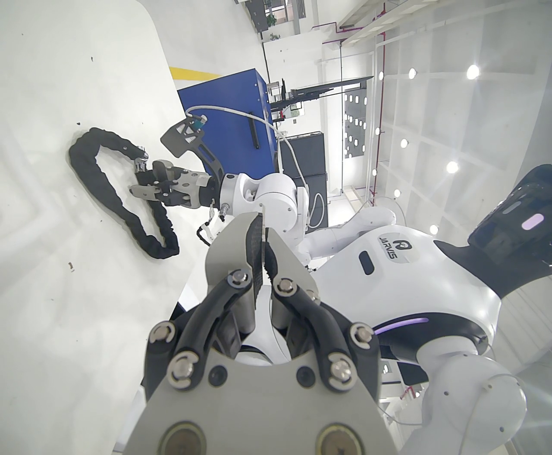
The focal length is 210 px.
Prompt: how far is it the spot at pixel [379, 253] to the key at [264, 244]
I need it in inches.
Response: 15.1 in

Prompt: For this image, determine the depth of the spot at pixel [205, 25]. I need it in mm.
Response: 2561 mm

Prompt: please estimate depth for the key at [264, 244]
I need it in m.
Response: 0.123 m

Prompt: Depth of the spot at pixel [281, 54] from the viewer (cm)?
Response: 579.2 cm

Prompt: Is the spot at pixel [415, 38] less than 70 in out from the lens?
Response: no

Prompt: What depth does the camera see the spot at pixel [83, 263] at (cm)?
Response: 25.7 cm

